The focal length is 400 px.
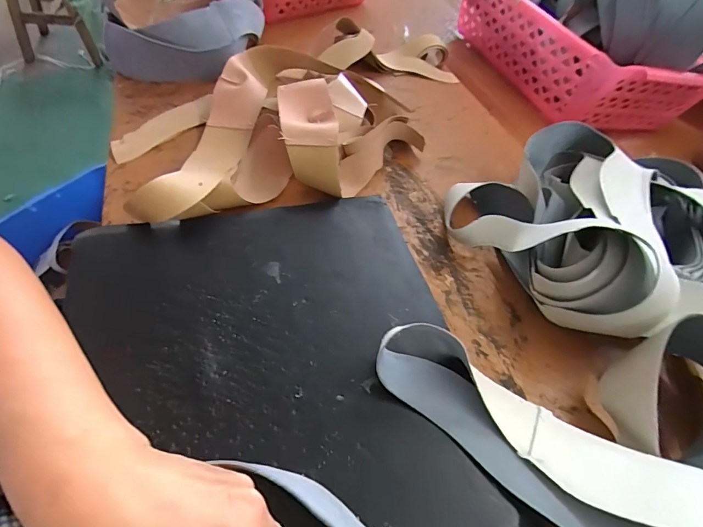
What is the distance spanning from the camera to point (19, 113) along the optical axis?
1.488 meters

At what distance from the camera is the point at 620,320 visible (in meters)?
0.327

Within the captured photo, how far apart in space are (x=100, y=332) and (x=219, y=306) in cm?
9.1

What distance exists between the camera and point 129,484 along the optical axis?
185mm

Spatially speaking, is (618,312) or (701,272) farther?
(701,272)

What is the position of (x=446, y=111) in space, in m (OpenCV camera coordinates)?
(0.143, -0.229, 0.597)

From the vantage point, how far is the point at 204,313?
1.114 feet

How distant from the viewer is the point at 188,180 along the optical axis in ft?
1.295

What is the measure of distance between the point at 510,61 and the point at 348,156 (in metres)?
0.378

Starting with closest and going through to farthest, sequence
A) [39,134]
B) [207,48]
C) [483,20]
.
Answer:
[207,48] < [483,20] < [39,134]

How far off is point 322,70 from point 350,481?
0.503 m

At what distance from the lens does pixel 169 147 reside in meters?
0.490

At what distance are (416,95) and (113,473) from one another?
615 mm

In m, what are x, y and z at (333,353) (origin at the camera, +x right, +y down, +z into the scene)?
(-0.016, 0.076, 0.335)

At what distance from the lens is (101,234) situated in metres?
0.376

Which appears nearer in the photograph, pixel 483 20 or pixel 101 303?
pixel 101 303

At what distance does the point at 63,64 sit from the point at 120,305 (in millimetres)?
1809

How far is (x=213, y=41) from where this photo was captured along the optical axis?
1.727 ft

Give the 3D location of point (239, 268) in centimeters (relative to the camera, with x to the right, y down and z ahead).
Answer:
(-10.4, 0.4, 36.9)

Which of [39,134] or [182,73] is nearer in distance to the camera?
[182,73]

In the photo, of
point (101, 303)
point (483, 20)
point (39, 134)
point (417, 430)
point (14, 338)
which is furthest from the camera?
point (39, 134)

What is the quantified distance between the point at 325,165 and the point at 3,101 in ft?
5.698

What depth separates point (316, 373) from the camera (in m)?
0.322
